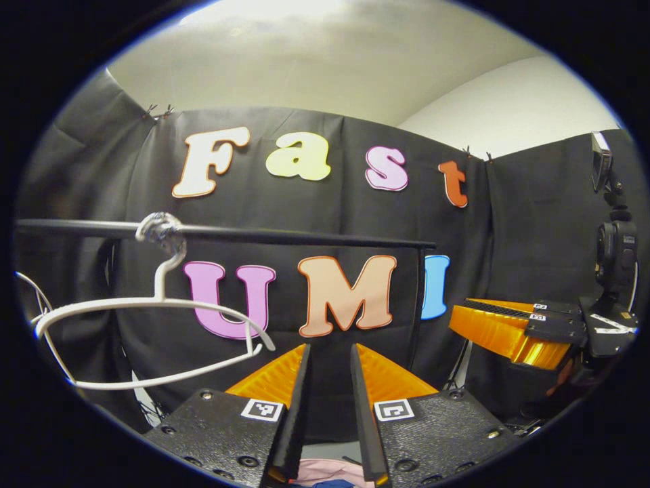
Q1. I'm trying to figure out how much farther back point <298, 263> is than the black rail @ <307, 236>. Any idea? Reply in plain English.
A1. From the viewpoint, point <298, 263> is farther than the black rail @ <307, 236> by approximately 40.8 cm.

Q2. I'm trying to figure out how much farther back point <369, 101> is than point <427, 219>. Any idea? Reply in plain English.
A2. From the viewpoint, point <369, 101> is farther than point <427, 219> by approximately 72.3 cm.

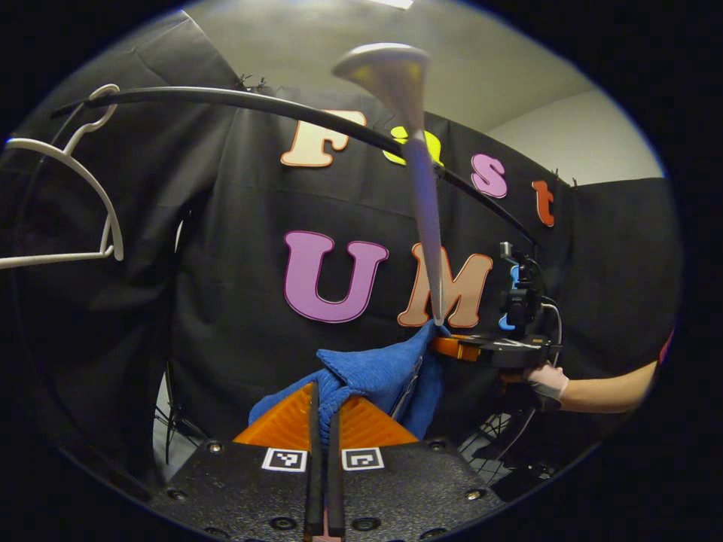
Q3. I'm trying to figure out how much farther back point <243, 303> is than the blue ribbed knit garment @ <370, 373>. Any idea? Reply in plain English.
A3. From the viewpoint, point <243, 303> is farther than the blue ribbed knit garment @ <370, 373> by approximately 50.7 cm.

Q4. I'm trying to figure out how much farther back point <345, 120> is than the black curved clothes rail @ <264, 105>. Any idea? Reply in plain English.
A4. From the viewpoint, point <345, 120> is farther than the black curved clothes rail @ <264, 105> by approximately 3.9 cm.

